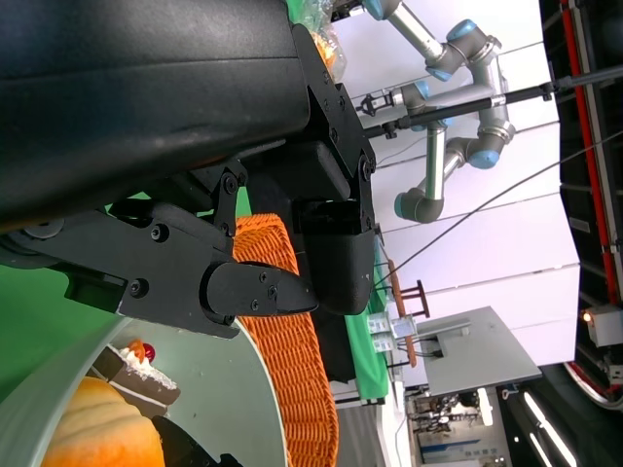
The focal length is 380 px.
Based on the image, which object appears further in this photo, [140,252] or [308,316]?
[308,316]

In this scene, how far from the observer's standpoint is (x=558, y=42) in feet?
11.384

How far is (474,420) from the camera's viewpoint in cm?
451.8

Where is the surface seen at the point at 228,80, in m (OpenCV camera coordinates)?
(-0.017, -0.029, 0.072)

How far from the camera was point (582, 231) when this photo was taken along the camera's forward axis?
3912 mm

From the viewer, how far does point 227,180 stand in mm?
123

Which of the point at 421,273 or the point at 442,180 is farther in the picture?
the point at 421,273

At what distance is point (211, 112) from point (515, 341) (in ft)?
5.039

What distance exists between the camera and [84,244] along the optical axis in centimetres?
7.2

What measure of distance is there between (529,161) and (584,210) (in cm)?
253.4

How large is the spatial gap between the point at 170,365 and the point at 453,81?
171.0cm

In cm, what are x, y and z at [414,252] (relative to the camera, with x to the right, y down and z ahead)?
(54.1, 9.8, 214.2)

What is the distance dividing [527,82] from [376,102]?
894 mm

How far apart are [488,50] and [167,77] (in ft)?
5.811

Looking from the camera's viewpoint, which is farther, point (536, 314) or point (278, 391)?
point (536, 314)

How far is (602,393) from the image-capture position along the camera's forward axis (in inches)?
170.24

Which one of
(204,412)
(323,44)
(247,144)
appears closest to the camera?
(247,144)

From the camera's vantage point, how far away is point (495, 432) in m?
4.541

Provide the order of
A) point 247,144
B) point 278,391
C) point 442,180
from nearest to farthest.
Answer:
1. point 247,144
2. point 278,391
3. point 442,180

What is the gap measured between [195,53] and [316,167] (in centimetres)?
5.6

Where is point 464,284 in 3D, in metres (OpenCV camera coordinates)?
(0.812, 0.273, 2.103)

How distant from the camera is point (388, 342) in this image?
1.008 meters

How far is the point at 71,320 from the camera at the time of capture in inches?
9.64
